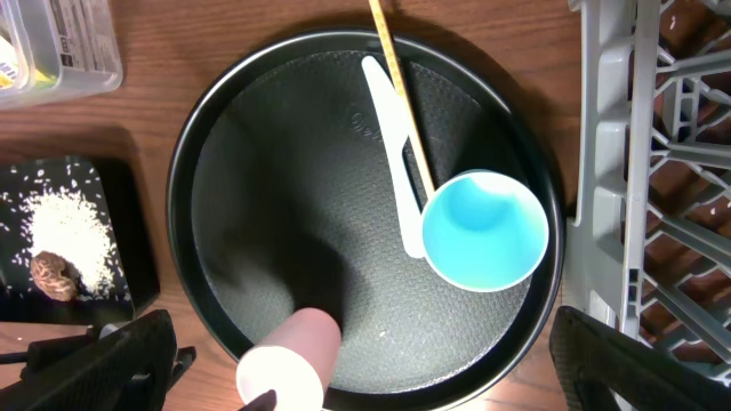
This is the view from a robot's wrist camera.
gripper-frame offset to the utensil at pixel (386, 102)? It's 0.018 m to the right, 0.021 m up and 0.234 m forward.
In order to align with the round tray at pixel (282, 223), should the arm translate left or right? Left for the round tray at pixel (282, 223).
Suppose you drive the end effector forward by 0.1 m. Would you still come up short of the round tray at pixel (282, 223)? Yes
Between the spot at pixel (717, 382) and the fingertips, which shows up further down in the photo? In the photo, the spot at pixel (717, 382) appears further down.
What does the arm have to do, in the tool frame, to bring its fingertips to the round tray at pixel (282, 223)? Measured from the fingertips in the gripper frame, the round tray at pixel (282, 223) lies 0.078 m to the left, 0.094 m down and 0.245 m forward.
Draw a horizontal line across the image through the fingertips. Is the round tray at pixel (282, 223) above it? Yes.
